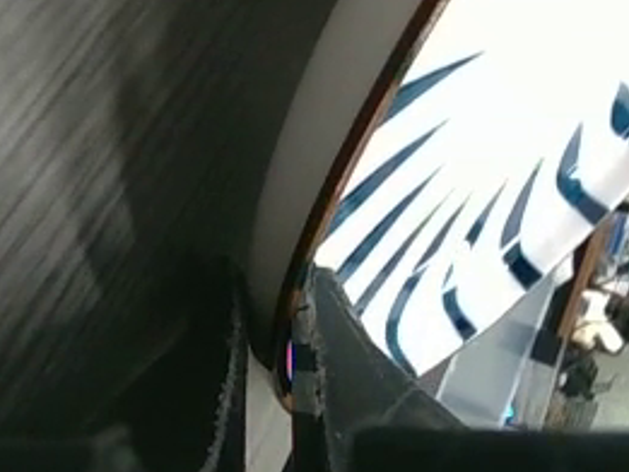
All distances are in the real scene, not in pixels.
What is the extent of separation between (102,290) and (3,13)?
1.70 inches

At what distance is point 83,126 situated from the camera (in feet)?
0.334

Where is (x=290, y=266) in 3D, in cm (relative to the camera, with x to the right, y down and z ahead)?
(-0.3, 0.4, 12.0)

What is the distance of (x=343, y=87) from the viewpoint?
106mm

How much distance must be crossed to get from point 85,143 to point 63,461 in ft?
0.240

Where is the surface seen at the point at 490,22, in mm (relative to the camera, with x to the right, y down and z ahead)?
(28, -34, 150)

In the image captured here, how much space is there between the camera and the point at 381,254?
0.178 meters

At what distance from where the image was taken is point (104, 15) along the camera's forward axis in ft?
0.323

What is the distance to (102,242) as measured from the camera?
11.4 cm

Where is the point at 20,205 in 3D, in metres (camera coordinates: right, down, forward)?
(-0.030, -0.003, 0.096)

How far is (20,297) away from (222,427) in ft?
0.102

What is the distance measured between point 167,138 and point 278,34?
0.031 meters

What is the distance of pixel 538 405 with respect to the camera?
851mm

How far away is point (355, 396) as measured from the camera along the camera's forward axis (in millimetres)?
92

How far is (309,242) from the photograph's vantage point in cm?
11.7

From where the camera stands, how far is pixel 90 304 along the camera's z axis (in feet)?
0.383
